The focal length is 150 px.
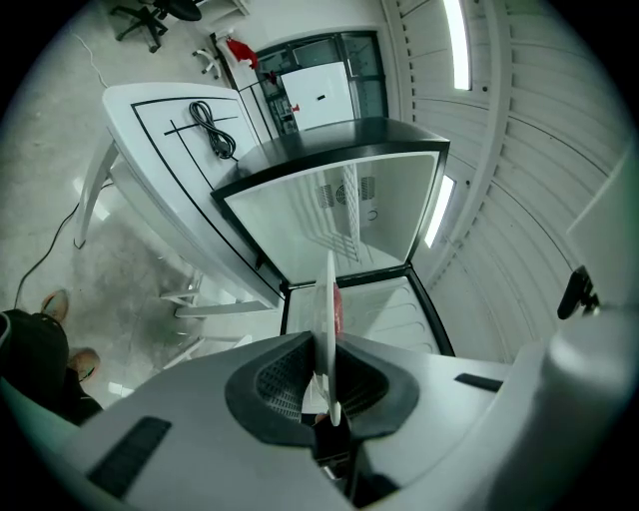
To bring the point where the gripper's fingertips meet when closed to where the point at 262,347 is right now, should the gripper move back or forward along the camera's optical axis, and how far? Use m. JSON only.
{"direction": "back", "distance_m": 0.031}

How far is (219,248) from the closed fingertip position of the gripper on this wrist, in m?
0.308

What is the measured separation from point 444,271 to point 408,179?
290.9 centimetres

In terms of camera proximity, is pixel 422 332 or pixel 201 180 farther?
pixel 422 332

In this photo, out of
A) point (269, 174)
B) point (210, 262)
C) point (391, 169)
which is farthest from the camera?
point (391, 169)

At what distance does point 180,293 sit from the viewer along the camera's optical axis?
58.2 centimetres

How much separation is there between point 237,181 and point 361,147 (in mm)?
222

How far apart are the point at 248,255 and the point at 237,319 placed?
113.9cm

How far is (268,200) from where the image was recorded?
17.42 inches

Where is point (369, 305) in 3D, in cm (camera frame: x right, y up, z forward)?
(15.0, -14.8, 42.2)

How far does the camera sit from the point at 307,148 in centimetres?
24.9

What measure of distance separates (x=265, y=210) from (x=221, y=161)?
7.15 inches

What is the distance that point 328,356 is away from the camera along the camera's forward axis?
0.272ft

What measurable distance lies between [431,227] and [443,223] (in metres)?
0.411

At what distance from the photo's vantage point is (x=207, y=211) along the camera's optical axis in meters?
0.271

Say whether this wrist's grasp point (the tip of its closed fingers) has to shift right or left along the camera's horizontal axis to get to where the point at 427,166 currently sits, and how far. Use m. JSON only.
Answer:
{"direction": "right", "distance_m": 0.209}

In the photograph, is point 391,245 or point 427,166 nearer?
point 427,166

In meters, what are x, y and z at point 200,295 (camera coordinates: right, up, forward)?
(-0.527, -0.178, 0.557)

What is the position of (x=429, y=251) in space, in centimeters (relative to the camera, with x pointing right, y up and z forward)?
(226.4, 9.8, 269.2)

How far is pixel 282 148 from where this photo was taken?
0.301m

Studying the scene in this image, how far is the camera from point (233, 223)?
31.3 centimetres

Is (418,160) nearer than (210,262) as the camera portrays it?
Yes

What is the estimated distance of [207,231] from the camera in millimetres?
270

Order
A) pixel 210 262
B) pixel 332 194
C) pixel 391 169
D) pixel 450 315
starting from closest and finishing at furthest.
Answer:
pixel 210 262 < pixel 391 169 < pixel 332 194 < pixel 450 315

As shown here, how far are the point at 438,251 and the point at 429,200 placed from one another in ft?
9.427

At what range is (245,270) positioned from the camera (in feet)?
1.251

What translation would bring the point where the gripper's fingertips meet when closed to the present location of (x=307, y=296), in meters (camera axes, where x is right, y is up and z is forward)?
(-0.046, -0.075, 0.351)
